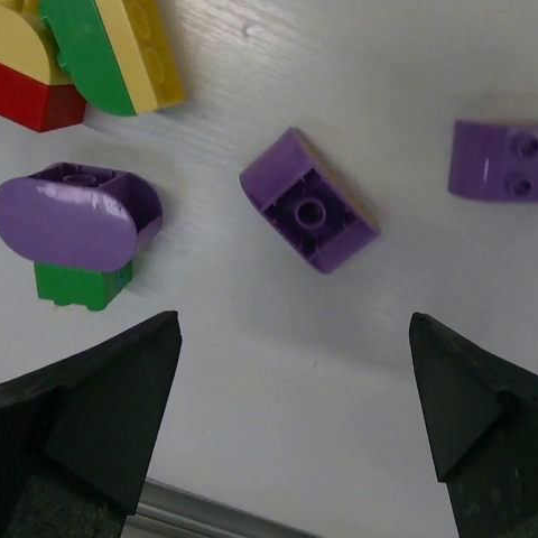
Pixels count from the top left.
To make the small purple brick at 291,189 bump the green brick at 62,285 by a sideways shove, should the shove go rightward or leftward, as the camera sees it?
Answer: leftward
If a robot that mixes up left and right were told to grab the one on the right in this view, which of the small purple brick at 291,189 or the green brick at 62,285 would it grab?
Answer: the green brick
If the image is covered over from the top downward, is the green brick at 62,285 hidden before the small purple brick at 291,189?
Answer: no
